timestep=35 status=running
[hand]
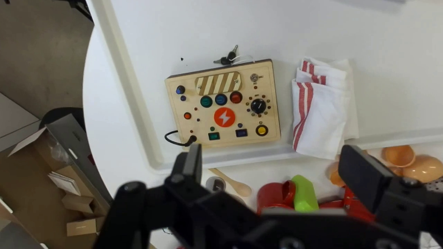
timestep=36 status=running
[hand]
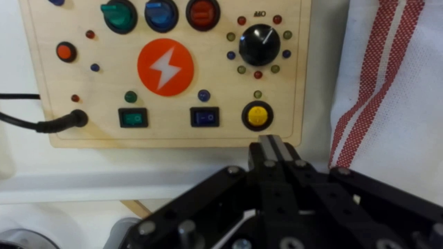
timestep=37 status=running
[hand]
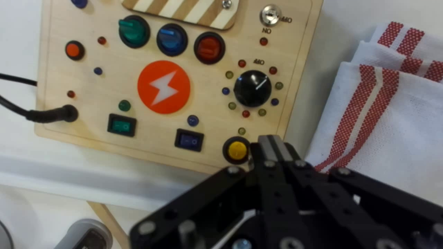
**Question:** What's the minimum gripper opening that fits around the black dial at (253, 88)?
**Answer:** I'd say 2.6 centimetres.

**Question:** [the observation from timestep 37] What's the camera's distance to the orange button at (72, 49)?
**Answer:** It's about 18.6 centimetres away.

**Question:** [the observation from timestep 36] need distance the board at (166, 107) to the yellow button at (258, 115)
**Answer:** 6.7 centimetres

